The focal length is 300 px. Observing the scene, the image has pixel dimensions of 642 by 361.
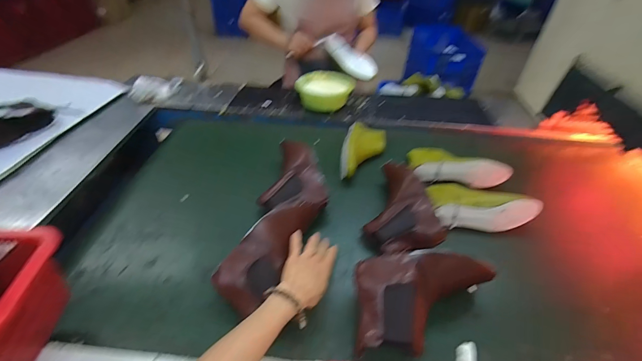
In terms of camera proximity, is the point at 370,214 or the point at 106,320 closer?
the point at 106,320

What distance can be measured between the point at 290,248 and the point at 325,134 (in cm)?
50.3

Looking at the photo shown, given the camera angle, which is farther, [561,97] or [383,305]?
[561,97]

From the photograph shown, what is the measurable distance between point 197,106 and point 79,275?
63.5 centimetres

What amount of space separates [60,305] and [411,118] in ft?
3.281

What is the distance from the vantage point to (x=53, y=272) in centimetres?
50.1

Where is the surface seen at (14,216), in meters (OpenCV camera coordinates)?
(-0.656, 0.076, 0.650)

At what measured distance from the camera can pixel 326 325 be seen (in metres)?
0.568

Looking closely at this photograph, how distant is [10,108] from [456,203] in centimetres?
124.3

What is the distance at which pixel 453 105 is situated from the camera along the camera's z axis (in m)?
1.115

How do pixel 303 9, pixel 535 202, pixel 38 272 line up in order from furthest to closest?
1. pixel 303 9
2. pixel 535 202
3. pixel 38 272

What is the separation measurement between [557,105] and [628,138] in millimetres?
274

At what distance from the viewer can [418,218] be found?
627 mm

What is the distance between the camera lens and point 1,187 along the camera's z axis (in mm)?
740

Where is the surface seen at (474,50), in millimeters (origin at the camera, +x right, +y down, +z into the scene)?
(1153, -978, 2283)

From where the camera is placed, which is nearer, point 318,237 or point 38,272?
point 38,272

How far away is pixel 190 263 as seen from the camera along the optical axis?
2.074 feet

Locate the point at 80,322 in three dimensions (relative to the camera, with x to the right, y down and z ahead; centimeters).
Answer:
(-43.0, 25.5, 54.4)

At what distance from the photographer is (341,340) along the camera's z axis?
548 millimetres

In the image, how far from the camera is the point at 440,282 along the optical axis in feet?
1.715

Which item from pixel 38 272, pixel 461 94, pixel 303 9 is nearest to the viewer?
pixel 38 272

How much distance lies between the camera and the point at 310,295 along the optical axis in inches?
18.81

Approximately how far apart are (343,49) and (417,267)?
0.867m
